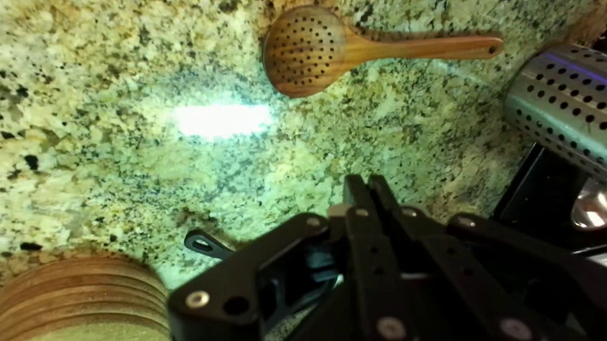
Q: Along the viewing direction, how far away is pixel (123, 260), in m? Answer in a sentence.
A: Pixel (123, 260) sits 0.400 m from the camera.
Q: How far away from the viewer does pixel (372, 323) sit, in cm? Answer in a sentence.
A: From where the picture was taken, pixel (372, 323) is about 7.0 cm away.
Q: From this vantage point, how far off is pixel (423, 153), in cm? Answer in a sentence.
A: Seen from the camera, pixel (423, 153) lies at a depth of 46.2 cm.
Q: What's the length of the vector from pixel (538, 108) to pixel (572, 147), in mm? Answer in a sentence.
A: The actual distance between pixel (538, 108) and pixel (572, 147) is close to 58 mm.
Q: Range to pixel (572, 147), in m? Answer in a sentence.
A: The camera sees pixel (572, 147) at a depth of 0.377 m.
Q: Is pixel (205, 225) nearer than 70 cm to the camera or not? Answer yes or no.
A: yes
